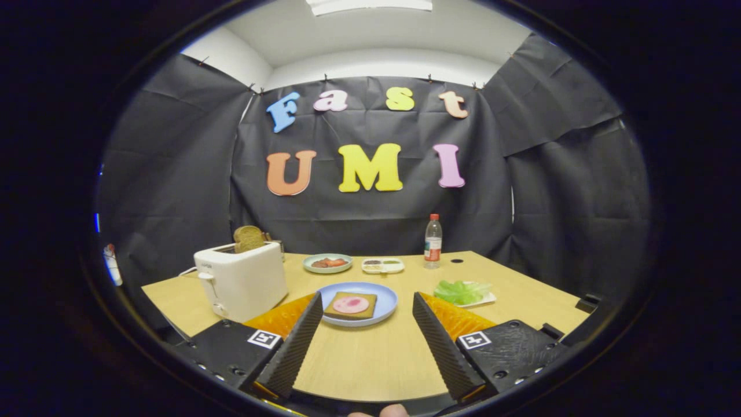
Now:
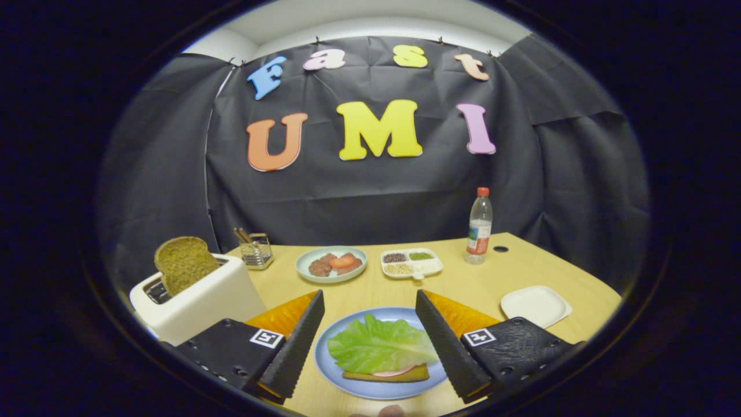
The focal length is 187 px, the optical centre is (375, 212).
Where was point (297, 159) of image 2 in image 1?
[307, 188]
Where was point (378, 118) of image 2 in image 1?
[370, 159]
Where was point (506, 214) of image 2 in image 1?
[474, 237]
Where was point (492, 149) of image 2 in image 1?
[461, 183]
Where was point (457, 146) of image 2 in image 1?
[431, 181]
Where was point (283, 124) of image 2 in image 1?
[297, 158]
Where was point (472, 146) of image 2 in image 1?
[443, 181]
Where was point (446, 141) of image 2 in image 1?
[422, 178]
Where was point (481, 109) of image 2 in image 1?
[455, 147]
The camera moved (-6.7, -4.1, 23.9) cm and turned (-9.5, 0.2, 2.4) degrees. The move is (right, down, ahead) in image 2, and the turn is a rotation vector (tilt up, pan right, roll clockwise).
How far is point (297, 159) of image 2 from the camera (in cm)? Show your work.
Match in image 1: (307, 188)
Lens distortion: too large to triangulate
Estimated depth ≈ 73.2 cm
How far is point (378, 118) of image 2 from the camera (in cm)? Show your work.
Match in image 1: (370, 159)
Lens distortion: too large to triangulate
Estimated depth ≈ 71.7 cm
